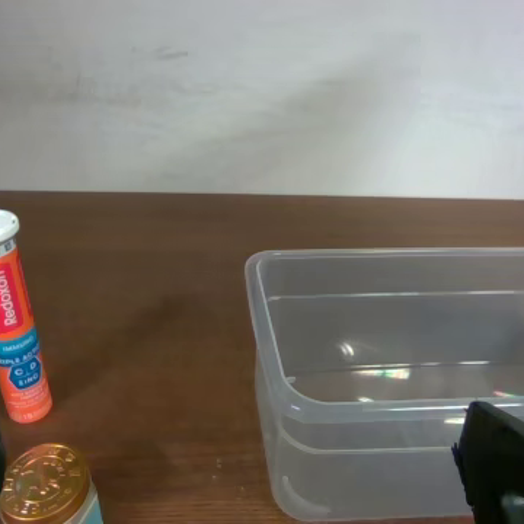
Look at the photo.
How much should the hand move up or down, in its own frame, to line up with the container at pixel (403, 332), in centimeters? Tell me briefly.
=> It's 12.2 centimeters down.
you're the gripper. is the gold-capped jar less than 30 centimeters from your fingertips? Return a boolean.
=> True
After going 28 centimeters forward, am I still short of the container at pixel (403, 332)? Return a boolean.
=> False
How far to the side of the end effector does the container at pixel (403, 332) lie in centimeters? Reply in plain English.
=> 12.1 centimeters to the right to line up with the container at pixel (403, 332).
